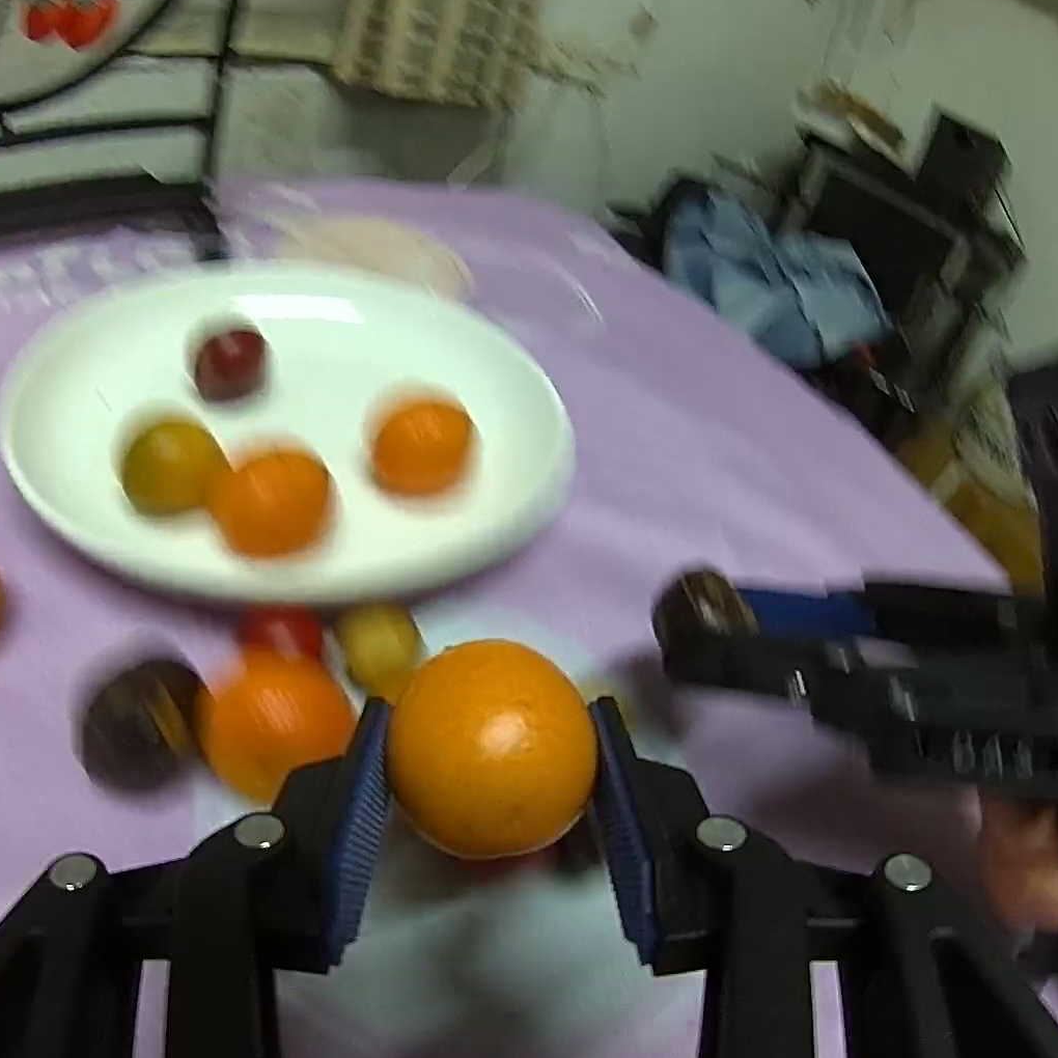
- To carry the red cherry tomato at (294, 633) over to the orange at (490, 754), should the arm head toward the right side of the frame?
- yes
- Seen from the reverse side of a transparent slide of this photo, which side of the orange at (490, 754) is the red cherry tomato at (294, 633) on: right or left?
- right
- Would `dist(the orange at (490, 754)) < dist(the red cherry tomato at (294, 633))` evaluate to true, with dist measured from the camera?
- yes
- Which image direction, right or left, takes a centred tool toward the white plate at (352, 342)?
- left
